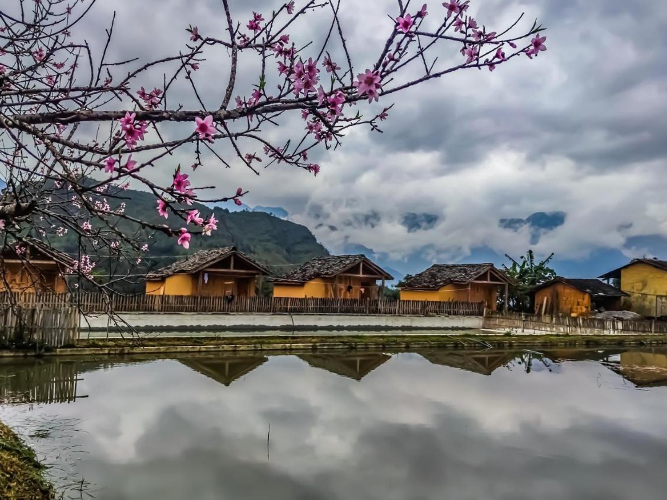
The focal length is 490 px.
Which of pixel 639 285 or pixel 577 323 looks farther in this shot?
pixel 639 285

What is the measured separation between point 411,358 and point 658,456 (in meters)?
9.24

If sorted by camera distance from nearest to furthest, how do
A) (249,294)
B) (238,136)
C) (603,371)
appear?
1. (238,136)
2. (603,371)
3. (249,294)

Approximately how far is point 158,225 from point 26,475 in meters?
3.39

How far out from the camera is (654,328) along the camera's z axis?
26729mm

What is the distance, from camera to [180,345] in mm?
14748

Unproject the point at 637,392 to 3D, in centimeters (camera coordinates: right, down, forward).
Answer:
(671, 317, 1138)

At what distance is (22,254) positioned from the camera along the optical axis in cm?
362

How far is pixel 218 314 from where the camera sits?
24.7 meters

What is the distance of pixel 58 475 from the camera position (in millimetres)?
4762

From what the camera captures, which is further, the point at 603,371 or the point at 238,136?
the point at 603,371

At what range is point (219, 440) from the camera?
249 inches

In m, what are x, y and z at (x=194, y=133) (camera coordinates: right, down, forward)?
(-0.64, -0.54, 2.22)

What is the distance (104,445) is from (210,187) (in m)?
5.04

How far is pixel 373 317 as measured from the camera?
2883 centimetres

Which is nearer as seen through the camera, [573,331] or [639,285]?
[573,331]

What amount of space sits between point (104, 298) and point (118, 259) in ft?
0.97

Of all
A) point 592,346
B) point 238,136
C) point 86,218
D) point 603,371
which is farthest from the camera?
point 592,346

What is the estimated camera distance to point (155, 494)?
4667 mm

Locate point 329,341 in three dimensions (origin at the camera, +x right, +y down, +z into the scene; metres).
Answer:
(-0.18, 3.30, 17.70)

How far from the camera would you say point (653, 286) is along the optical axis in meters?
36.6

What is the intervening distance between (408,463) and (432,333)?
21800 millimetres

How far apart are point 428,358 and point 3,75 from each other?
15.0 m
